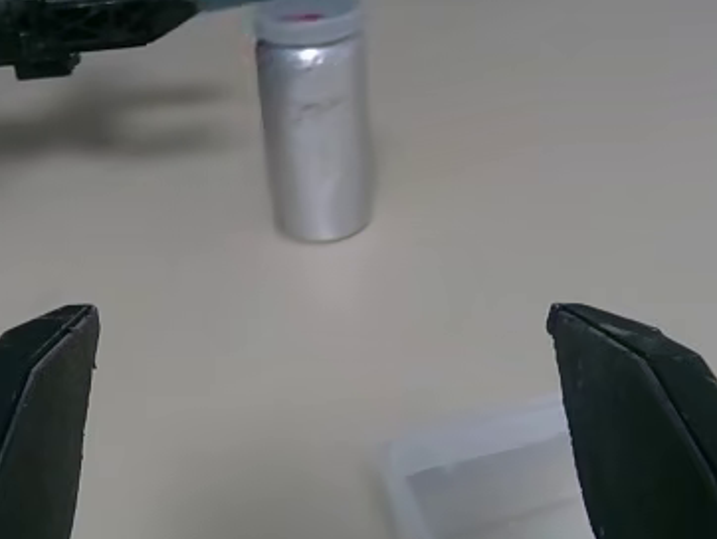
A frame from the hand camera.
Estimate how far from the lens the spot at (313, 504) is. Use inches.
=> 10.5 inches.
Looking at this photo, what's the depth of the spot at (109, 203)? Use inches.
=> 17.9 inches.
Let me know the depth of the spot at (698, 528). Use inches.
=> 3.4 inches.
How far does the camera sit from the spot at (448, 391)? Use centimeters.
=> 31.1 centimeters.
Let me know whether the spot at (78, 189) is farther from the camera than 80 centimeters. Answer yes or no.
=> No.
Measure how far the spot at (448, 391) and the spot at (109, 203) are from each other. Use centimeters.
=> 25.0 centimeters.
